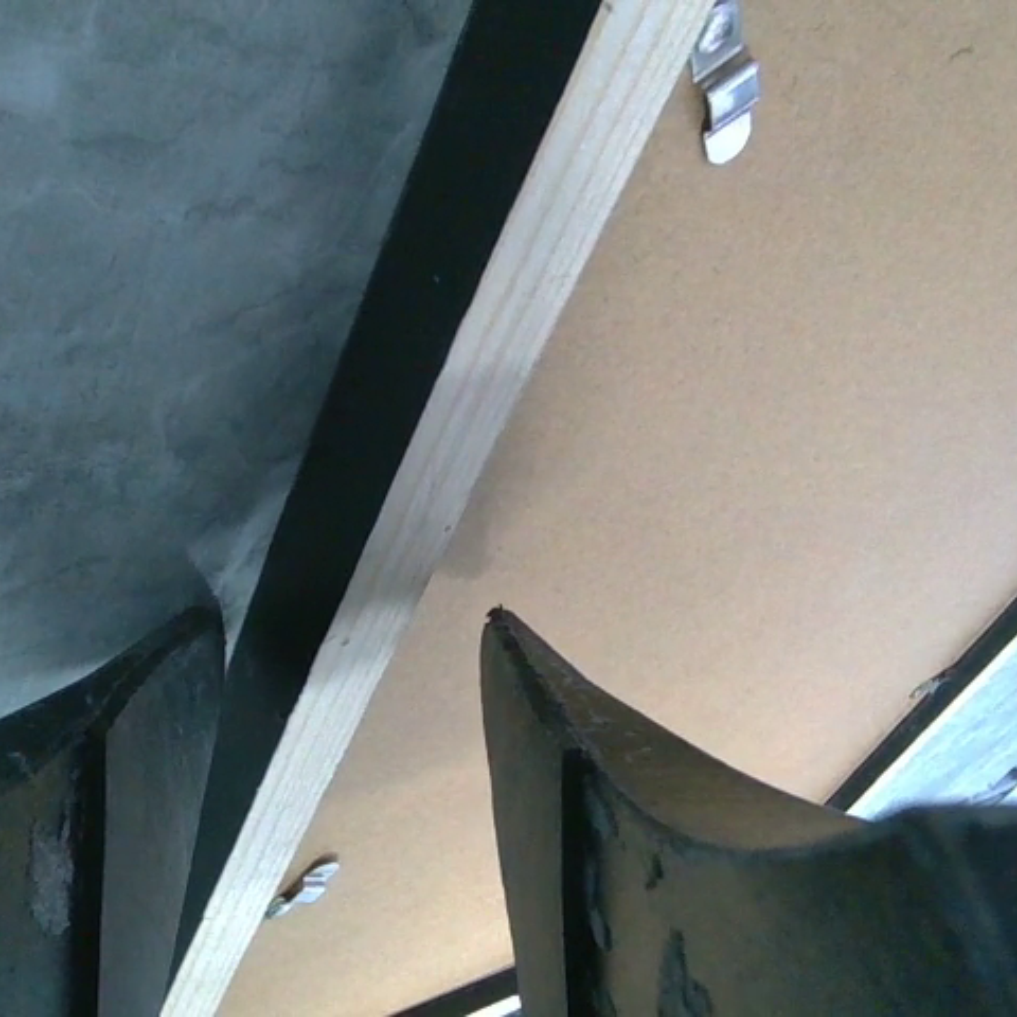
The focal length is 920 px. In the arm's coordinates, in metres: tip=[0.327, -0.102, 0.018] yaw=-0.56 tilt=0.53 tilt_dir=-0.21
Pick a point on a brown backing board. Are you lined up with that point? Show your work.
Brown backing board: pixel (910, 316)
Where the gripper would land: (343, 621)
Offset right in the image ≈ 0.125 m
Offset up in the image ≈ 0.024 m
Image right, in the arm's axes = (cos(yaw), sin(yaw)) = (cos(-0.56), sin(-0.56)) = (0.847, -0.531)
Image up, in the arm's axes = (-sin(yaw), cos(yaw)) = (0.531, 0.847)
Move = offset right · image right + offset up · image up = 0.125 · (0.847, -0.531) + 0.024 · (0.531, 0.847) = (0.119, -0.046) m
Target = tip + move = (0.327, -0.102) + (0.119, -0.046) = (0.446, -0.148) m
Distance to move = √(0.119² + (-0.046)²) = 0.128 m
Lined up (within 0.02 m)? 0.128 ≥ 0.02, so no
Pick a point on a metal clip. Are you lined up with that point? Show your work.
Metal clip: pixel (723, 68)
Where the gripper would land: (343, 621)
Offset right in the image ≈ 0.055 m
Offset up in the image ≈ 0.078 m
Image right, in the arm's axes = (cos(yaw), sin(yaw)) = (cos(-0.56), sin(-0.56)) = (0.847, -0.531)
Image up, in the arm's axes = (-sin(yaw), cos(yaw)) = (0.531, 0.847)
Move = offset right · image right + offset up · image up = 0.055 · (0.847, -0.531) + 0.078 · (0.531, 0.847) = (0.088, 0.037) m
Target = tip + move = (0.327, -0.102) + (0.088, 0.037) = (0.415, -0.065) m
Distance to move = √(0.088² + 0.037²) = 0.095 m
Lined up (within 0.02 m)? 0.095 ≥ 0.02, so no
